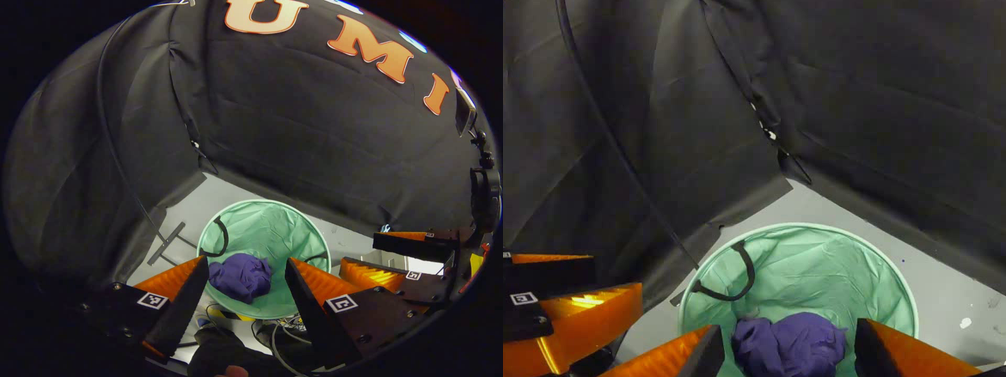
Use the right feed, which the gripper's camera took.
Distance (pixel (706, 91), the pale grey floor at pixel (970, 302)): 42.9 inches
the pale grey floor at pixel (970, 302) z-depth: 19.1 inches
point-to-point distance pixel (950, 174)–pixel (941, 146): 3.3 inches
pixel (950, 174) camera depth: 20.7 inches
